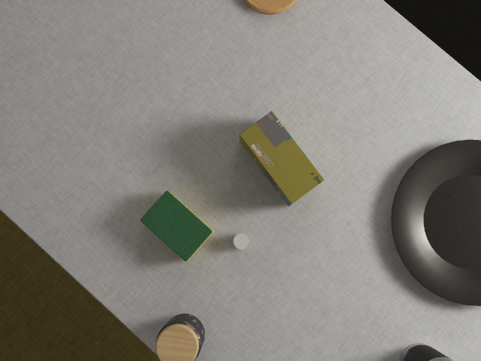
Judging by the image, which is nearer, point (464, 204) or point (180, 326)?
point (180, 326)

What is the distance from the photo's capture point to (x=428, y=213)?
89.5 cm

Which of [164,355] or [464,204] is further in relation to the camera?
[464,204]

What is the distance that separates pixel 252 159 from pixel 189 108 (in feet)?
0.440

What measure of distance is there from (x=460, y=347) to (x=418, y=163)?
0.298 m

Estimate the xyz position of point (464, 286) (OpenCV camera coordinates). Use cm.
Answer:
(35.3, 16.8, 87.5)

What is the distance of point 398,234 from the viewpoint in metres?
0.880

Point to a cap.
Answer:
(241, 241)

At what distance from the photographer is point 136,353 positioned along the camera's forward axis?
1.728 m

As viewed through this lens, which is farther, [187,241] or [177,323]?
[187,241]

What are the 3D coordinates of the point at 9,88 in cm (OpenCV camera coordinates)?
(-38.5, -15.4, 92.4)

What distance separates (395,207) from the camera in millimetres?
883

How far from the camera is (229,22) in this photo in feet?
3.059

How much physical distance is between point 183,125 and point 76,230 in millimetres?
244

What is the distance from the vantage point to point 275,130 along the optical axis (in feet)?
2.765

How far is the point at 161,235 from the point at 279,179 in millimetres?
204

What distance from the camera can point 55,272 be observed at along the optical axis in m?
1.755

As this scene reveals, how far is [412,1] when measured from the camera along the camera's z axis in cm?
146.7

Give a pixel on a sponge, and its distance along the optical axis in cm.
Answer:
(176,226), 86.5 cm
